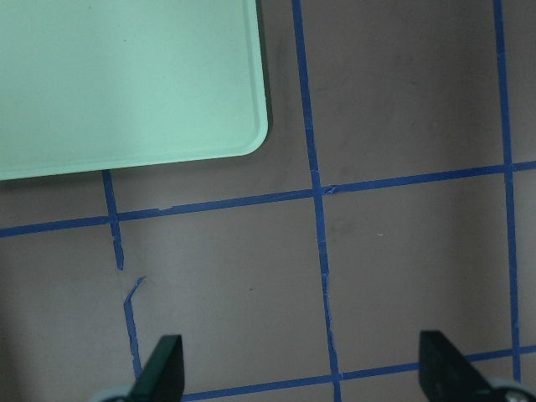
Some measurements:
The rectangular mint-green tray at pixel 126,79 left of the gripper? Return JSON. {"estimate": true}
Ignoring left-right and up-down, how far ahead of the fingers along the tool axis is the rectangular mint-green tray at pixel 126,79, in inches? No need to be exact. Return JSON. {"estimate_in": 12}
